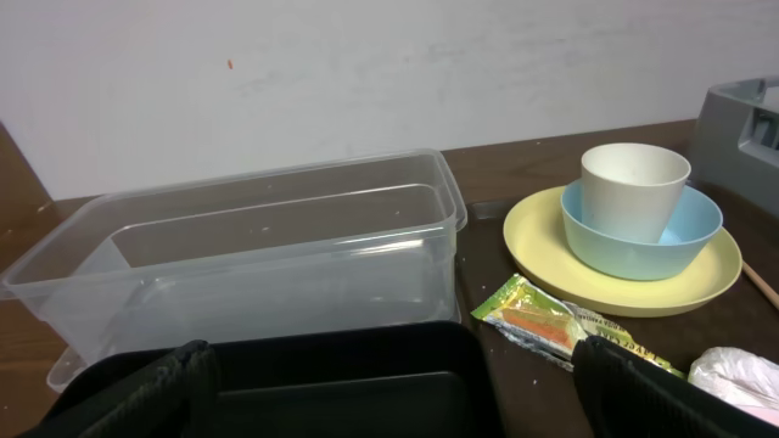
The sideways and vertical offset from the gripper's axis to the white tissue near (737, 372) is 7.7 inches to the right and 4.0 inches down.
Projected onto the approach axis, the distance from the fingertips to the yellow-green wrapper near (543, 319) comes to 6.3 inches.
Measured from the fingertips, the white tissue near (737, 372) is 9.3 inches away.
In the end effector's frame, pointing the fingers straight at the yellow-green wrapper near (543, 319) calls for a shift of 4.5 inches to the right and 4.9 inches down.
